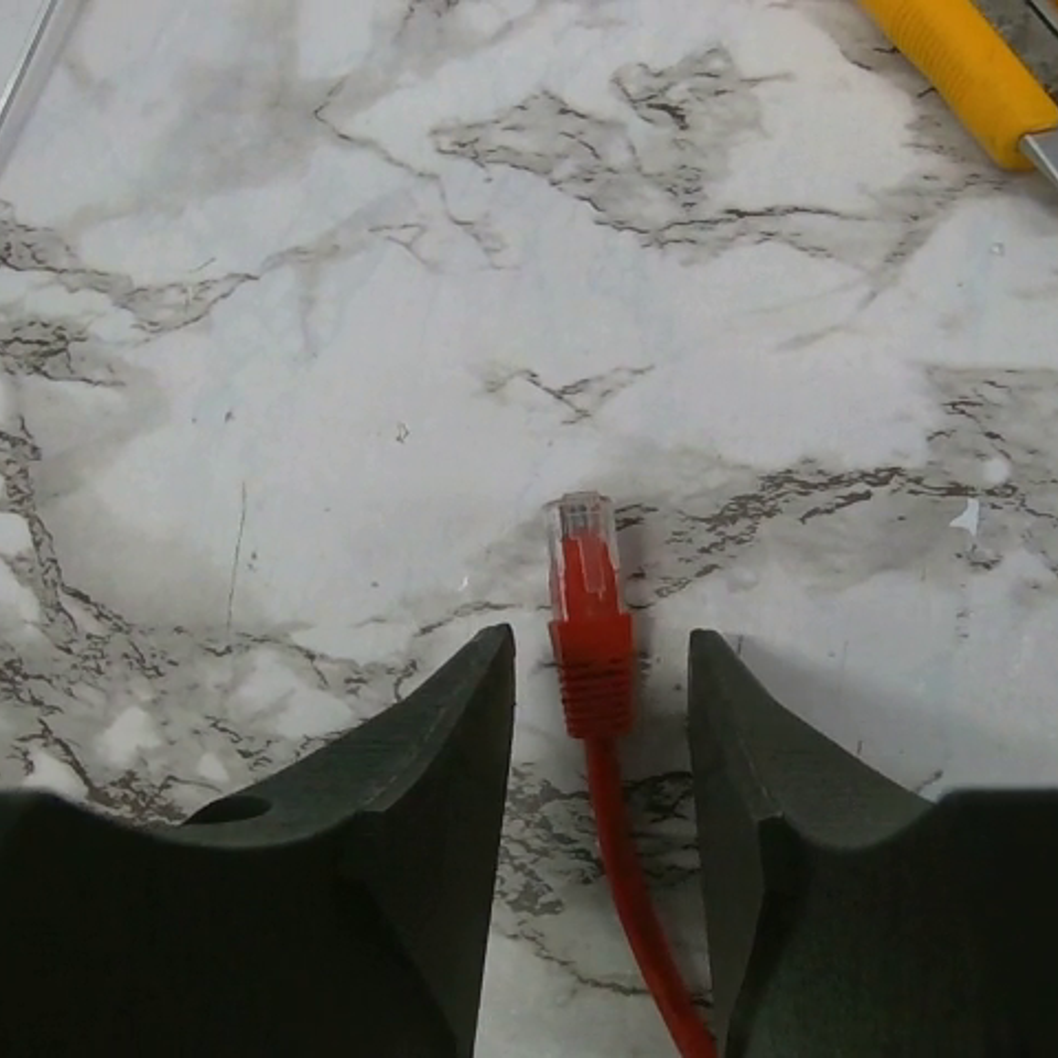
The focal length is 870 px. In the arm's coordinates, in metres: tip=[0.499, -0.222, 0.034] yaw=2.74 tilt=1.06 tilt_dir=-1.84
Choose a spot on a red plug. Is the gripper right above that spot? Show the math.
Red plug: pixel (589, 591)
Going straight down, the gripper lands at: (603, 649)
Gap right in the image ≈ -0.002 m
Gap up in the image ≈ 0.010 m
Image right, in the arm's axes = (cos(yaw), sin(yaw)) = (cos(2.74), sin(2.74)) = (-0.920, 0.391)
Image up, in the arm's axes = (-sin(yaw), cos(yaw)) = (-0.391, -0.920)
Move = gap right * image right + gap up * image up = -0.002 * (-0.920, 0.391) + 0.010 * (-0.391, -0.920) = (-0.002, -0.010) m
Goal = tip + move = (0.499, -0.222) + (-0.002, -0.010) = (0.497, -0.232) m
Length of the move = sqrt((-0.002)^2 + (-0.010)^2) = 0.010 m
Lined up (within 0.02 m)? 0.010 < 0.02, so yes
